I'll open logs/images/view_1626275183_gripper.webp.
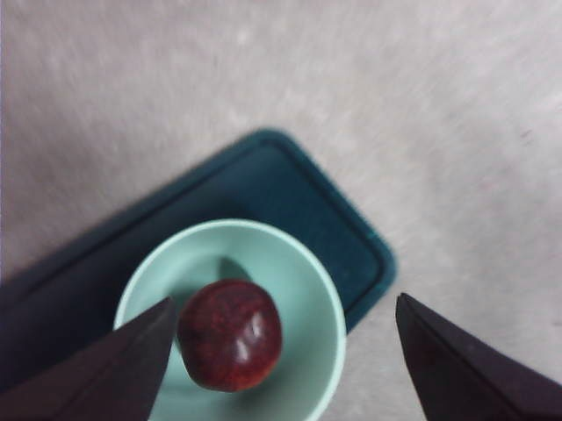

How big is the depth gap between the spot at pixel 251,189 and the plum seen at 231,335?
~101 mm
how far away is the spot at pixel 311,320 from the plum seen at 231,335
~61 mm
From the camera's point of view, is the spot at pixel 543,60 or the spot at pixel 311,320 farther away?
The spot at pixel 543,60
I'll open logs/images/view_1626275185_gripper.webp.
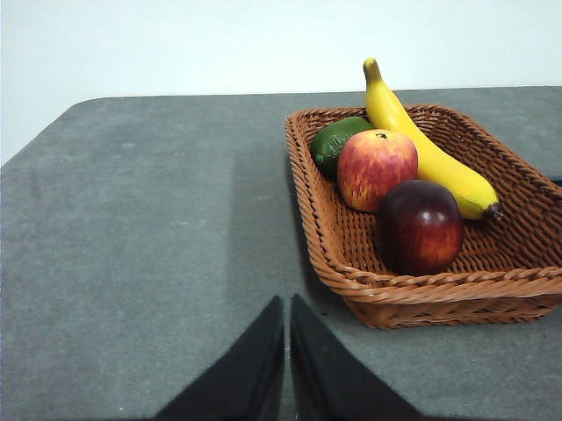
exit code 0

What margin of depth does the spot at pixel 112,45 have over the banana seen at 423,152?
~272 mm
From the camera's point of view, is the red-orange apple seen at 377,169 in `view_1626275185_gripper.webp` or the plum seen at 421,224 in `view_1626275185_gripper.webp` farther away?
The red-orange apple
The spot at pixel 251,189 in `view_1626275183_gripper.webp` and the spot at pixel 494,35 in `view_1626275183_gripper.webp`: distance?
~371 mm
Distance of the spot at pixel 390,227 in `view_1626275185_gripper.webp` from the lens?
~287 mm
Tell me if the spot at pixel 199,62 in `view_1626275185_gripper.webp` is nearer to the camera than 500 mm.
No
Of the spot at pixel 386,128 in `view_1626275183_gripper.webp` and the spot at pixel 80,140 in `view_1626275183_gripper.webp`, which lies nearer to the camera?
The spot at pixel 80,140 in `view_1626275183_gripper.webp`
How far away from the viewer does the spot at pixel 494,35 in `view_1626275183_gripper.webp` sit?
~471 mm
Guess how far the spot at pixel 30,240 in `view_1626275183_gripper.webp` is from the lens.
~251 mm
